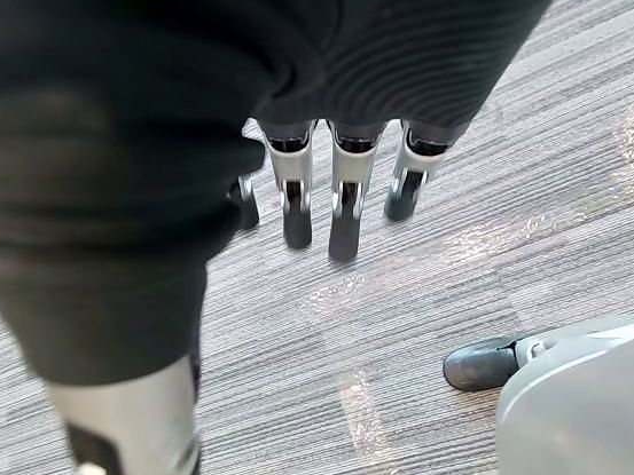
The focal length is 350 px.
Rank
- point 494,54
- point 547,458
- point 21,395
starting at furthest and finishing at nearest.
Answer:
point 21,395
point 547,458
point 494,54

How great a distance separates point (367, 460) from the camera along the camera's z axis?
1.739 ft

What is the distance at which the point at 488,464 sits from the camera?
47.4 centimetres

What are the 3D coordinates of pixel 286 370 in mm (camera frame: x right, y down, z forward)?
(-54, 232, 603)

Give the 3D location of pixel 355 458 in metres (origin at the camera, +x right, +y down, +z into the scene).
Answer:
(0.061, 0.345, 0.536)

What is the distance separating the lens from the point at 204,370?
2.177 feet

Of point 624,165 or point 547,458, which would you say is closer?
point 547,458

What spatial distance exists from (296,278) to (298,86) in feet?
1.887

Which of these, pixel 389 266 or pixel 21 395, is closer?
pixel 389 266

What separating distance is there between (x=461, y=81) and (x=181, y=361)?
74 millimetres

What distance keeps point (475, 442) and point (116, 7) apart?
60.0cm

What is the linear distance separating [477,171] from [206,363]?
0.591 meters

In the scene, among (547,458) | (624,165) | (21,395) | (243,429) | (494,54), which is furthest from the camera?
(21,395)

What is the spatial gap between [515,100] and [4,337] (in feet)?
4.286

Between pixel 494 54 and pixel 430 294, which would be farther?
pixel 430 294

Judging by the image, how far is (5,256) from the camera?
0.135ft

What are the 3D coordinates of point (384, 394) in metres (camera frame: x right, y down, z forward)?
(0.106, 0.246, 0.538)

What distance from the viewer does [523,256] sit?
505mm

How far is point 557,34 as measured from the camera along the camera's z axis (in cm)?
54.8

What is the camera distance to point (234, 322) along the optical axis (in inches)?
25.98

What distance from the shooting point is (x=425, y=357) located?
0.527m

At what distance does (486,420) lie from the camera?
1.587 feet

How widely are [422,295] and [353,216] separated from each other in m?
0.418
